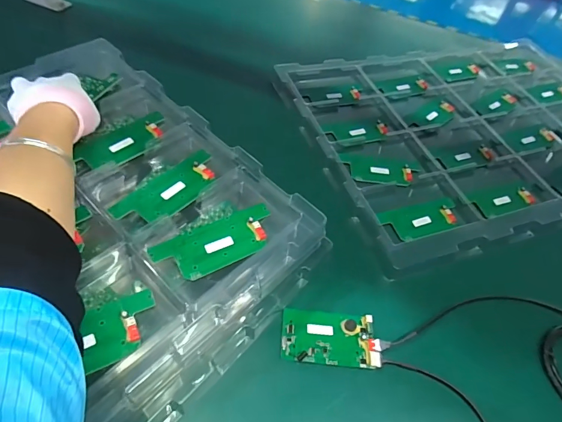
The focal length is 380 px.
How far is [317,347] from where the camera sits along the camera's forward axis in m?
0.425

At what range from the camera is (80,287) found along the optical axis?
37.2 centimetres

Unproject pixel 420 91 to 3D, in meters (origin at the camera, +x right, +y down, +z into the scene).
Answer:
(0.275, -0.235, 0.743)

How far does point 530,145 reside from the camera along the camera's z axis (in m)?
0.701

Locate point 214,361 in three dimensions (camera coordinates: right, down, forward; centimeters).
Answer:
(-6.8, 15.5, 38.9)

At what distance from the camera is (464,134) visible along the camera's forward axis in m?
0.697

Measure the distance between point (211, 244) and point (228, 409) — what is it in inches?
6.64

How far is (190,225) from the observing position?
0.442m

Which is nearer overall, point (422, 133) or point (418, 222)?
point (418, 222)

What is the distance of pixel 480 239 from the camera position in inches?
20.86

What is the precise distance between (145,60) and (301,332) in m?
0.600

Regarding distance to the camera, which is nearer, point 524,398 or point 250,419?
point 250,419

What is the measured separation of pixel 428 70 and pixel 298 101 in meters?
0.325

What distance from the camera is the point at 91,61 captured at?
54.5 centimetres

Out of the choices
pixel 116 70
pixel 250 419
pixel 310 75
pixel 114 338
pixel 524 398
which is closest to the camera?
pixel 114 338

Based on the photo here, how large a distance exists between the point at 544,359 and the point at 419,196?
0.899 ft

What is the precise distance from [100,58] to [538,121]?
2.570ft

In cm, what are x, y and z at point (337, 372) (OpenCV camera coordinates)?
(6.2, 17.7, 41.4)

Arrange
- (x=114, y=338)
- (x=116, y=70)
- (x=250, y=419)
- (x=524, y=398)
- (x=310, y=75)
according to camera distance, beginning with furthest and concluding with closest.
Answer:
(x=310, y=75) → (x=116, y=70) → (x=524, y=398) → (x=250, y=419) → (x=114, y=338)

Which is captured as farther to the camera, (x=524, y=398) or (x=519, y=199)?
(x=519, y=199)

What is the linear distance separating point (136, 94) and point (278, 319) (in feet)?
1.208

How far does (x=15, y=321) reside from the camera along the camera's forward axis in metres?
0.196

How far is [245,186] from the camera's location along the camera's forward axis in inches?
18.47
